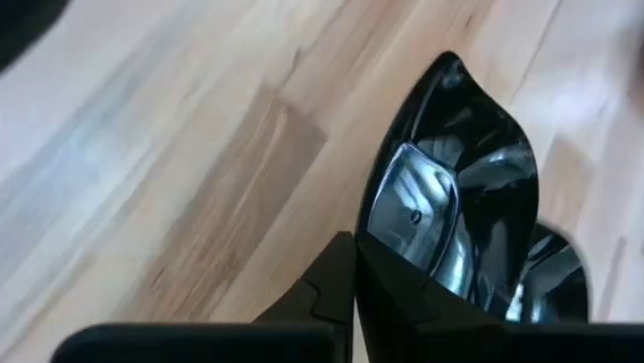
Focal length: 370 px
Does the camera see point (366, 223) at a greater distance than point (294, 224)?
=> No
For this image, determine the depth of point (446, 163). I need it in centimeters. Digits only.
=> 12.1
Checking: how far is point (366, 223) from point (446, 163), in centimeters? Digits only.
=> 3.5
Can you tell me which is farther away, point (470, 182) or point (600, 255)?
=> point (600, 255)
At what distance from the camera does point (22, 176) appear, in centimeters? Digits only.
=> 12.8
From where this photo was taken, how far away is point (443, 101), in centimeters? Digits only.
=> 11.9
